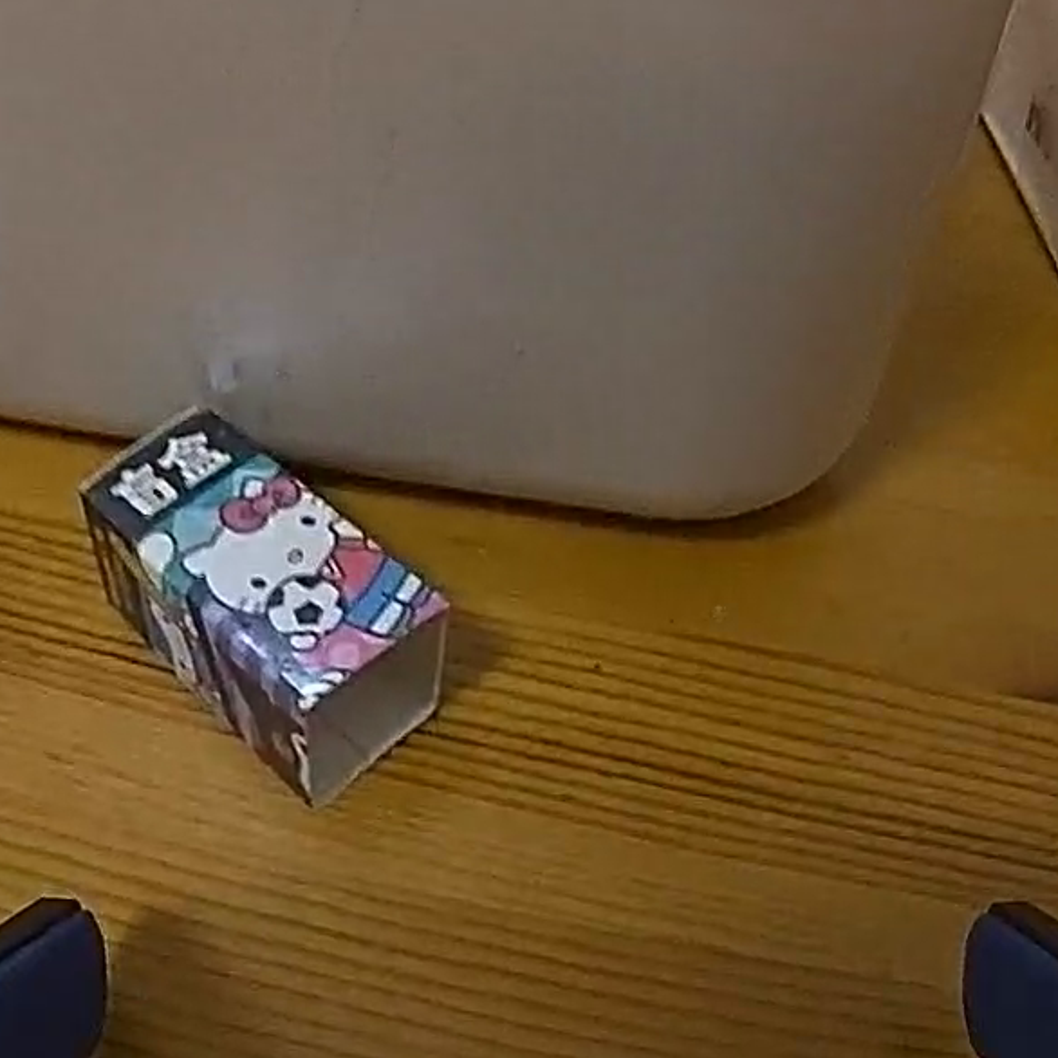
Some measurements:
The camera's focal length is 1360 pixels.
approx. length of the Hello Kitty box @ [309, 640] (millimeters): 56
